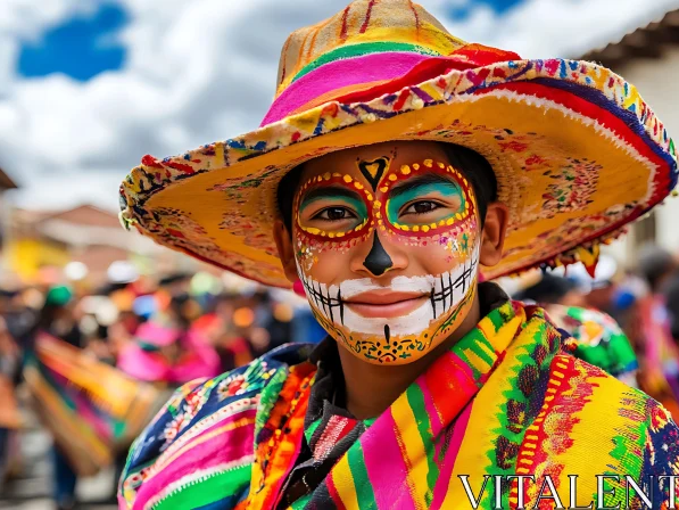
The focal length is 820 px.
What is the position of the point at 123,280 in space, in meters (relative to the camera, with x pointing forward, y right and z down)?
(10.12, -2.68, 0.32)

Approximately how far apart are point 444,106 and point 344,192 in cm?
33

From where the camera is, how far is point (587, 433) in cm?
157

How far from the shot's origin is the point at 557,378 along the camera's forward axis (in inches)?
67.2

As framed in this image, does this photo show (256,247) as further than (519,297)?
No

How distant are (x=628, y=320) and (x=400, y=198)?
620cm

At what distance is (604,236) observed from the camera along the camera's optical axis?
7.80 ft

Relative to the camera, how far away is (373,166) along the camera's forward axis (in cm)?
178

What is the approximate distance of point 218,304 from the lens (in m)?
10.2

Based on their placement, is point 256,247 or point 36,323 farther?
point 36,323

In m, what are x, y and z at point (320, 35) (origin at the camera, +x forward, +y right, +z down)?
(1.92, -0.05, -0.51)

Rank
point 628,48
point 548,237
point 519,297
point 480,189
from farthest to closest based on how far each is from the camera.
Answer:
point 628,48, point 519,297, point 548,237, point 480,189

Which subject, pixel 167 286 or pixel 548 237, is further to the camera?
pixel 167 286

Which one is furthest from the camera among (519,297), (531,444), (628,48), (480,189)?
(628,48)

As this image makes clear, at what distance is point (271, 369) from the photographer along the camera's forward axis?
7.34 ft

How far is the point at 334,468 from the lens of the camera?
5.52 ft

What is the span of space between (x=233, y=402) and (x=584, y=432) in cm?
94

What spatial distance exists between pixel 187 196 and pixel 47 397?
5.67m

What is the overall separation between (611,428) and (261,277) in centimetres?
144

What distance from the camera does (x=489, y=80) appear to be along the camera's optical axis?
4.93ft

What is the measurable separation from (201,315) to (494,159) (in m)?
7.86

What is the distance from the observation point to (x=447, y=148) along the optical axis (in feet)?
6.06

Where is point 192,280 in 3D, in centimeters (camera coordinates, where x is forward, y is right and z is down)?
(1364, -245, 43)
